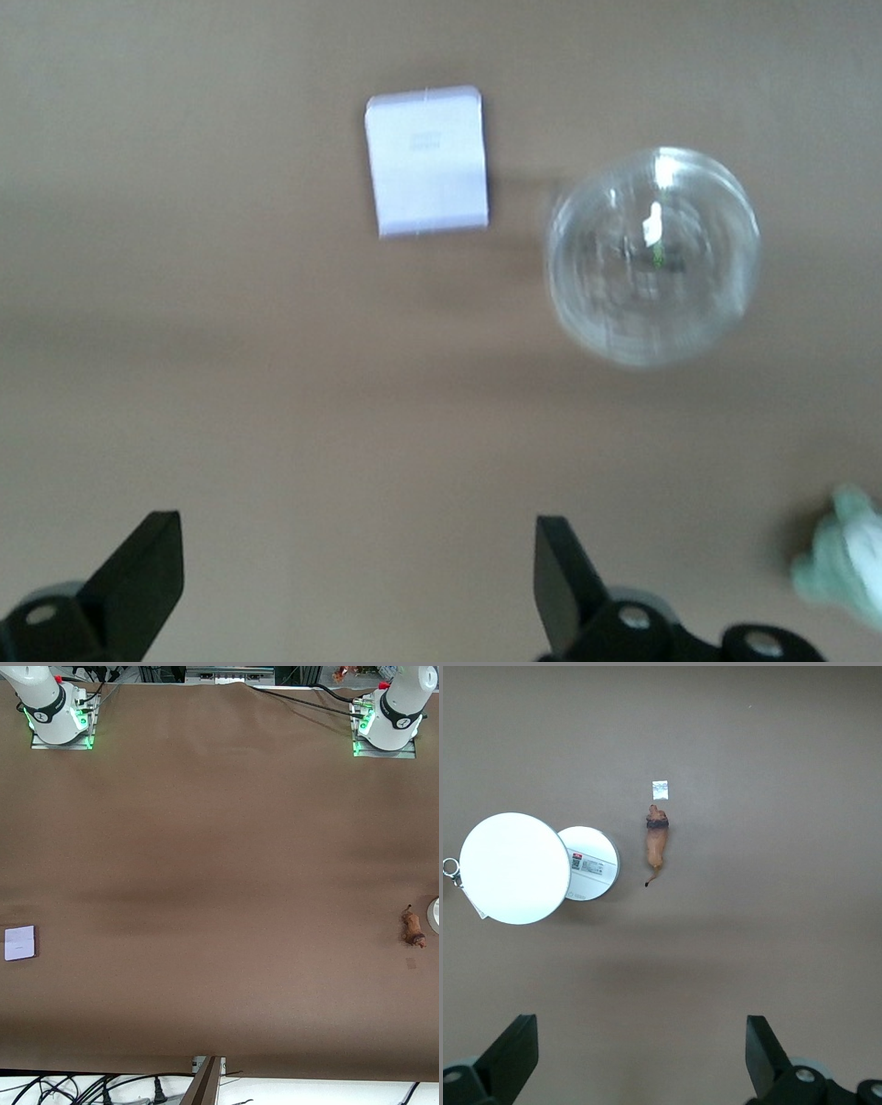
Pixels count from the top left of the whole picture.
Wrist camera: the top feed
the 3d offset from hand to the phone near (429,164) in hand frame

Approximately 30mm right, 130mm up and 252mm forward.

